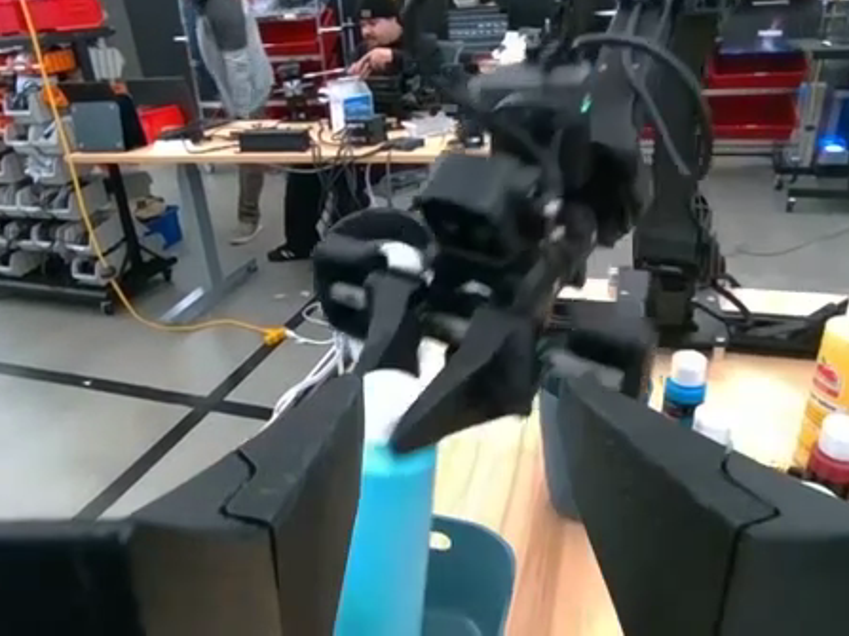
If the image were wrongly displayed as its mirror image, which way would one look from the bigger teal bottle seen at (390, 471) to find the white cap seen at (846, 433), left or right?
=> left
Which side of the bigger teal bottle seen at (390, 471) is the white cap seen at (846, 433) on, right or left?
=> right
If depth keying removed only the more distant of the white cap seen at (846, 433) and the bigger teal bottle seen at (390, 471), would the bigger teal bottle seen at (390, 471) disappear from the picture?
=> no
If the two were slid sideways, each keeping its distance from the camera, until they overlapped in the picture, which of the bigger teal bottle seen at (390, 471) or the white cap seen at (846, 433) would be on top?
=> the bigger teal bottle
